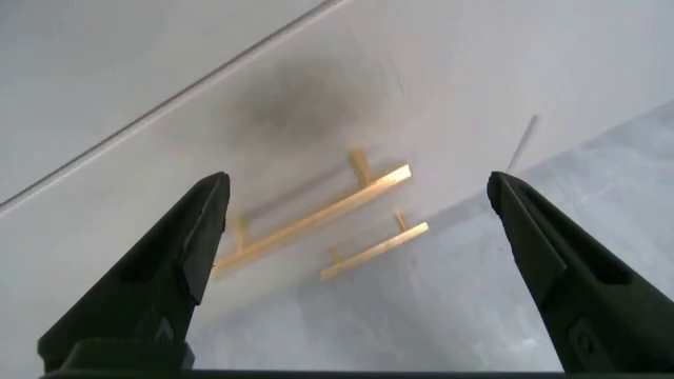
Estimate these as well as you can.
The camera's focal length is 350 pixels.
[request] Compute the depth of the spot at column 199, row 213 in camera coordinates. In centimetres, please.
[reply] 9.9 cm
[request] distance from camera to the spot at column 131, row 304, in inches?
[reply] 2.8 in
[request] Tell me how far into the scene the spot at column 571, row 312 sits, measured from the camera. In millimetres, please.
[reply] 80 mm
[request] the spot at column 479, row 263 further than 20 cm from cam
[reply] yes
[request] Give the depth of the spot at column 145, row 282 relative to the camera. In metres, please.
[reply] 0.077 m
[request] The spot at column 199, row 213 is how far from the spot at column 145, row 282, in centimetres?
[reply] 2.6 cm
